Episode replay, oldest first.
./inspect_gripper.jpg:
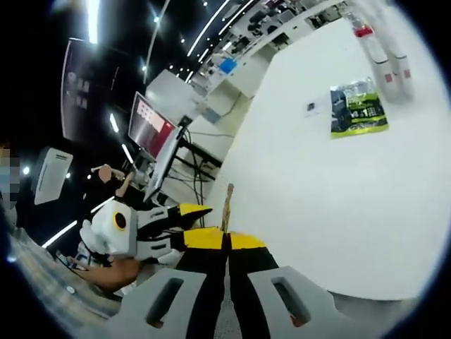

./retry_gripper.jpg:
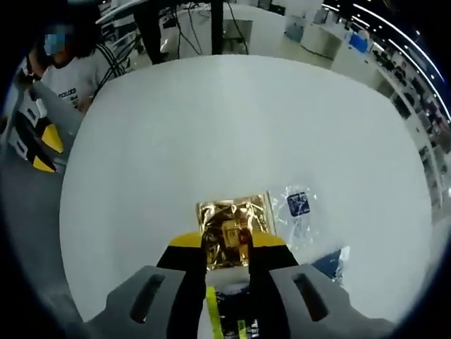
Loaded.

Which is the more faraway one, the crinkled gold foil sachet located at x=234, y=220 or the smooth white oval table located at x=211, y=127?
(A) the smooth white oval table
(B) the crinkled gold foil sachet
A

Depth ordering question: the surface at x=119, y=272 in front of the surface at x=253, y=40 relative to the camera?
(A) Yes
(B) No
A

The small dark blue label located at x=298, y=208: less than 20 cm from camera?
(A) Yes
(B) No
A

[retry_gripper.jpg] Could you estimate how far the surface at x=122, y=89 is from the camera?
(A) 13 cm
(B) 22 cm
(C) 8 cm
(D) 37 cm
B

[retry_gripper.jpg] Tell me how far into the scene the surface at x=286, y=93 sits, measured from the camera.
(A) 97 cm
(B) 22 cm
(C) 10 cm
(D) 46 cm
B

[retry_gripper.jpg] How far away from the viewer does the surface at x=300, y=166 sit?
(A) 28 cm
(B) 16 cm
B

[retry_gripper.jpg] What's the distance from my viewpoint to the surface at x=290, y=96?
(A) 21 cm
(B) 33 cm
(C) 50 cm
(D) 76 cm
A

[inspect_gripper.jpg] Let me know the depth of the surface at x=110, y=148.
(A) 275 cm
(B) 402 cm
B

